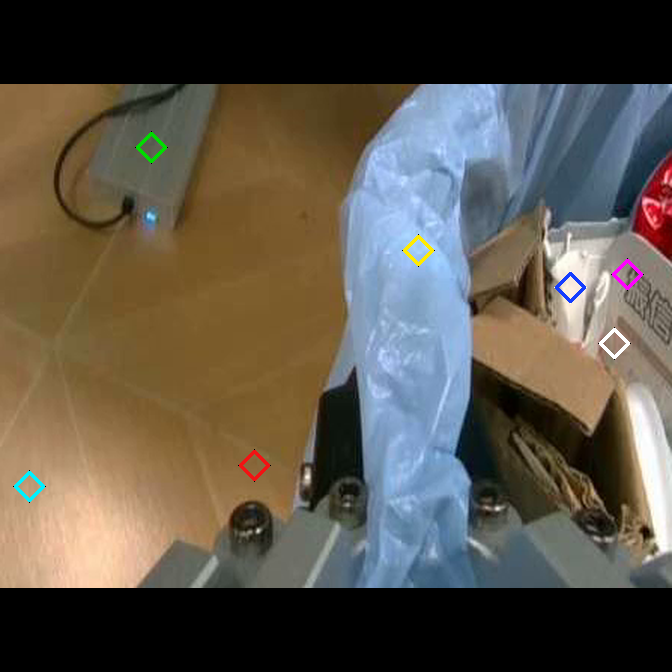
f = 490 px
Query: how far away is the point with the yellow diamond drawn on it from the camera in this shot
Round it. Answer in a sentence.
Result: The point with the yellow diamond drawn on it lies at roughly 0.09 meters from the camera.
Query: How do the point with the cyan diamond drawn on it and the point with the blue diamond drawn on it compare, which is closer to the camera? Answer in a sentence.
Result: In the depth comparison of the point with the cyan diamond drawn on it and the point with the blue diamond drawn on it, the closer one is the point with the blue diamond drawn on it.
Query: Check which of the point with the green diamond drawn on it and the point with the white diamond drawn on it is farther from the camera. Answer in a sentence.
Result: Given the point with the green diamond drawn on it and the point with the white diamond drawn on it, the farther one from the lens is the point with the green diamond drawn on it.
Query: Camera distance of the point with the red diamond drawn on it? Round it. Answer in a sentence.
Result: Seen from the camera, the point with the red diamond drawn on it lies at a depth of 0.71 meters.
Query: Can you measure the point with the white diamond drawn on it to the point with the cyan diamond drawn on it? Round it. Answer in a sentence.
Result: The distance from the point with the white diamond drawn on it to the point with the cyan diamond drawn on it is 0.69 meters.
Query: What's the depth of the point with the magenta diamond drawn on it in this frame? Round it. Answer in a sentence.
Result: The point with the magenta diamond drawn on it appears at a camera distance of 0.13 meters.
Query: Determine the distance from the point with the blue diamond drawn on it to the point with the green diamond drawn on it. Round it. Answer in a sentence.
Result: From the point with the blue diamond drawn on it to the point with the green diamond drawn on it it is 0.80 meters.
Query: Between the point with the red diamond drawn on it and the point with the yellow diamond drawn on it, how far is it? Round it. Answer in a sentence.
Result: Going straight from the point with the yellow diamond drawn on it to the point with the red diamond drawn on it covers 0.66 meters.
